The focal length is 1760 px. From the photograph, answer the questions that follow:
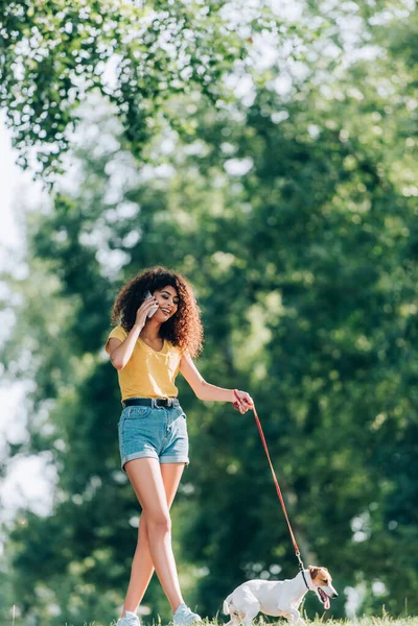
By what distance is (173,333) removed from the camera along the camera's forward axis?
37.0 feet

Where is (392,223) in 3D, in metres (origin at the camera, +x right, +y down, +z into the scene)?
(3.68, -1.79, 35.24)

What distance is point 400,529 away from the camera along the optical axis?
33641 millimetres

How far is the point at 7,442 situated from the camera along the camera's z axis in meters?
60.4

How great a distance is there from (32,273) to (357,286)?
97.3ft

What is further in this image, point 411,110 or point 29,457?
point 29,457

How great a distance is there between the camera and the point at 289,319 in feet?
122

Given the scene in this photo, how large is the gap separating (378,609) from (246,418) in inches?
203

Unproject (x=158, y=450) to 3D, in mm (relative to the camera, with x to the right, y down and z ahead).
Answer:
(-312, 845, 10810)

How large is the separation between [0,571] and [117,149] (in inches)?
1011

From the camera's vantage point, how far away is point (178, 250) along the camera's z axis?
135 ft

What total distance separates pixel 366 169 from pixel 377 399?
4.72 metres

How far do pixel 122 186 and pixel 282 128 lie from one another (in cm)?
891

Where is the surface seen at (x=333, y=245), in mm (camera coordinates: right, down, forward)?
(2514, -1357, 35398)

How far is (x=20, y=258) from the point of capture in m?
63.9

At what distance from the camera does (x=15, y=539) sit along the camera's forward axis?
5052 centimetres

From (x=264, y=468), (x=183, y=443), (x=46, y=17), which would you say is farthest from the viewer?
(x=264, y=468)

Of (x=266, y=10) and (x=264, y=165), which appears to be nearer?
(x=266, y=10)

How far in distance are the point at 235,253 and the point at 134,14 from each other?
70.1ft

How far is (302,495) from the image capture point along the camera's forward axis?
41.1m

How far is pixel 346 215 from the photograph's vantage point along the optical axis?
1408 inches

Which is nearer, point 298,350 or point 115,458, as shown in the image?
point 298,350

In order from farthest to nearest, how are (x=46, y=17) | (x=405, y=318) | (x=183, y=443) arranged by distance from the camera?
1. (x=405, y=318)
2. (x=46, y=17)
3. (x=183, y=443)
